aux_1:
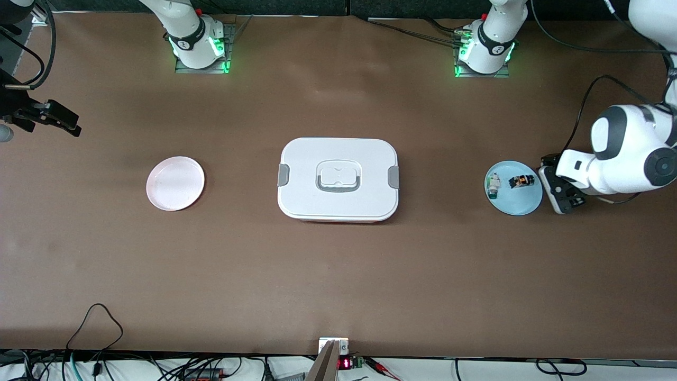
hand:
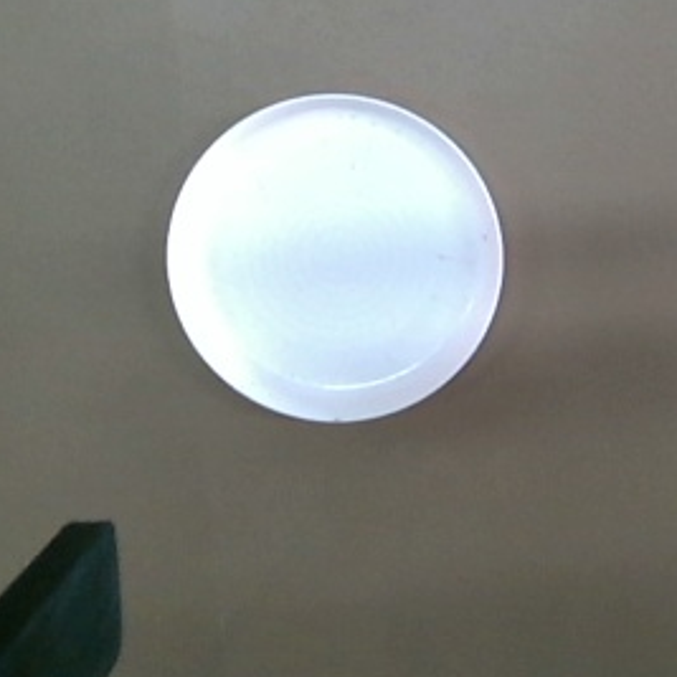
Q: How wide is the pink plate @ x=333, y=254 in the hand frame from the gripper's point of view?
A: 18.6 centimetres.
